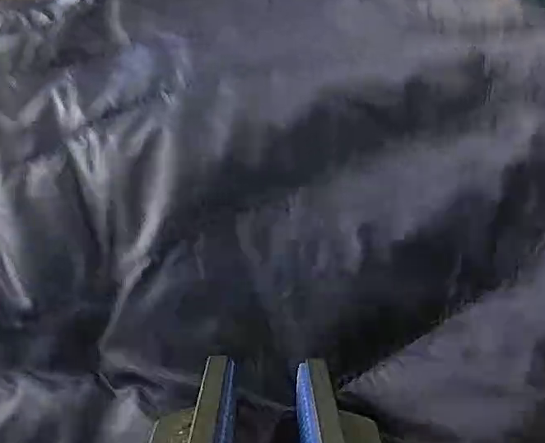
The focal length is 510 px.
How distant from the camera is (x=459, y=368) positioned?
0.12 metres

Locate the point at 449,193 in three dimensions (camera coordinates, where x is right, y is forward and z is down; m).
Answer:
(0.052, 0.143, -0.009)

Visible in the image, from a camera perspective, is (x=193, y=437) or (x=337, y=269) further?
(x=337, y=269)

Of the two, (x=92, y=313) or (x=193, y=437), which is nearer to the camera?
(x=193, y=437)

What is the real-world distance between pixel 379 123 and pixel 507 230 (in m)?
0.05

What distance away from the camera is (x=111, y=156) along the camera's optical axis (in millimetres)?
147

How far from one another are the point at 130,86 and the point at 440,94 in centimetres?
11.1

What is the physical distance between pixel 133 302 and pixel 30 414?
38 mm

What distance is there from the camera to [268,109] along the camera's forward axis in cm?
15.8

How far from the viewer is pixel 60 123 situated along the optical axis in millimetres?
159

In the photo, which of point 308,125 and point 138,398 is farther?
point 308,125

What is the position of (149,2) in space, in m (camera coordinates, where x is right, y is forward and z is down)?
(-0.057, 0.219, -0.104)

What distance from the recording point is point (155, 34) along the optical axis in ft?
0.65

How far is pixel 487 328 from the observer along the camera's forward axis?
0.405ft

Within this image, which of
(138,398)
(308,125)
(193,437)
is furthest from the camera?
(308,125)

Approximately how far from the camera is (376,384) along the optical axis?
4.52 inches

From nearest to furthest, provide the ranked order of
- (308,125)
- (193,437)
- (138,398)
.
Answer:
1. (193,437)
2. (138,398)
3. (308,125)

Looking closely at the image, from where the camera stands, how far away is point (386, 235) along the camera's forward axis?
0.13m

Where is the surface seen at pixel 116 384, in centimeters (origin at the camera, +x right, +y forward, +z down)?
(-3.8, 11.5, 3.9)

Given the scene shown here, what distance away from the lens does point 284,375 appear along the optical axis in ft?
0.39

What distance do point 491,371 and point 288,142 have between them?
87 mm

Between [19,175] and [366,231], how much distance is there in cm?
10.5

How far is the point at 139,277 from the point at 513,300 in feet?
0.33
